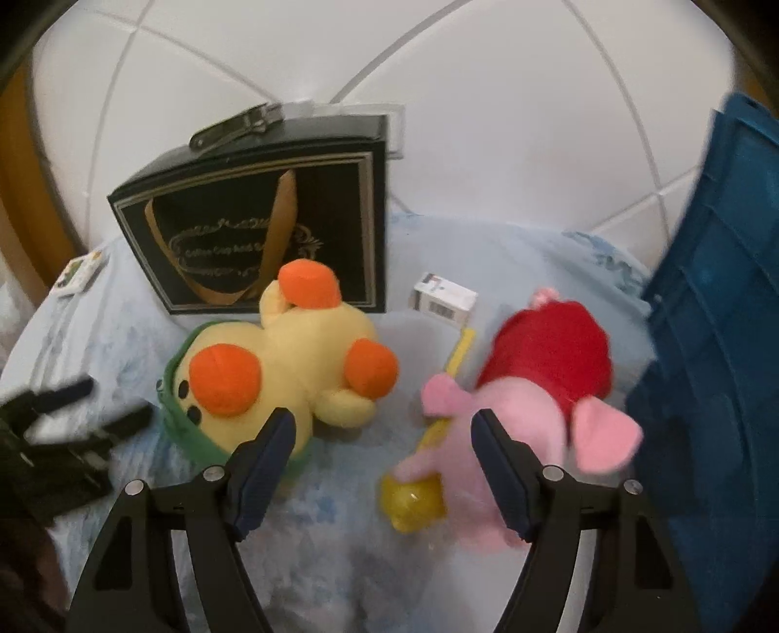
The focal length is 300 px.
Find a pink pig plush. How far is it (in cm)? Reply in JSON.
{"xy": [541, 385], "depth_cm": 16.2}
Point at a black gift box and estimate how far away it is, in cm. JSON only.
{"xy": [273, 219], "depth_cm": 20.3}
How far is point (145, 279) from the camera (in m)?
0.362
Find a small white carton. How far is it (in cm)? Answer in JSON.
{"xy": [446, 297], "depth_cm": 28.8}
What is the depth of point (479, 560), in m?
0.162
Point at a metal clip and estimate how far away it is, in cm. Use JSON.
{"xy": [239, 127], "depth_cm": 19.8}
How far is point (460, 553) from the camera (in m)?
0.167
